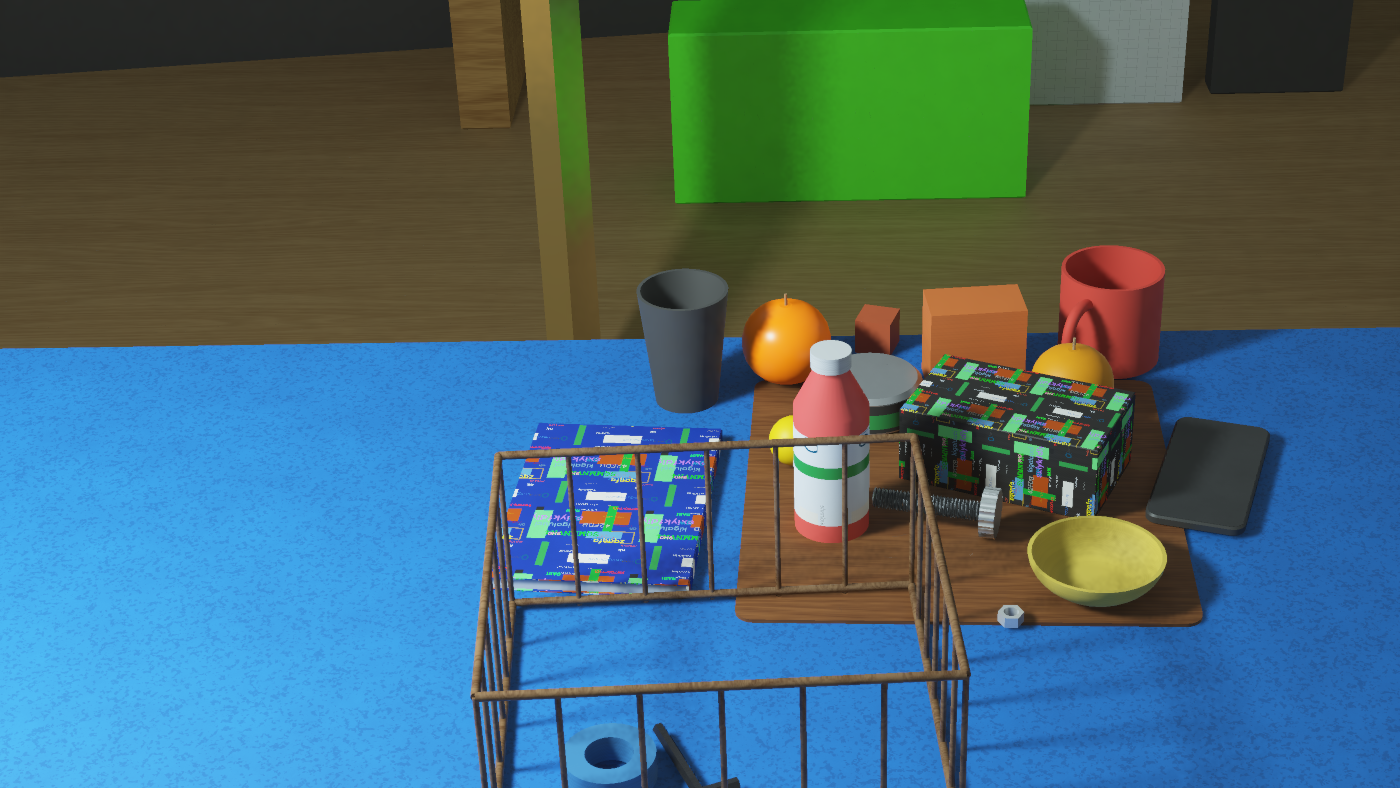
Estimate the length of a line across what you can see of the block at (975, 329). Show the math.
True size ≈ 8.5 cm
Edges: (922, 333), (1026, 327)
Apparent size = sqrt((1026 - 922)^2 + (333 - 327)^2) = 104 px
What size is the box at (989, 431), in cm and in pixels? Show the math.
True size ≈ 18.2 cm
Edges: (900, 414), (1130, 460)
Apparent size = sqrt((1130 - 900)^2 + (460 - 414)^2) = 235 px
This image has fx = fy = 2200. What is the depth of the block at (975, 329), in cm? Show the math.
Depth = focal length * true size / apparent size = 2200 * 8.5 / 104 = 179.8 cm
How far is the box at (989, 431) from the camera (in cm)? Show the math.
Depth = focal length * true size / apparent size = 2200 * 18.2 / 235 = 170.4 cm
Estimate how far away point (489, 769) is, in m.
1.372
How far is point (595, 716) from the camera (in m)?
1.479
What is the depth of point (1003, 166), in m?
3.864
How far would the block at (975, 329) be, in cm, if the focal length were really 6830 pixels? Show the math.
Depth = focal length * true size / apparent size = 6830 * 8.5 / 104 = 558.2 cm
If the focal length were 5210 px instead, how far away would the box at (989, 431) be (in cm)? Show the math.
Depth = focal length * true size / apparent size = 5210 * 18.2 / 235 = 403.5 cm
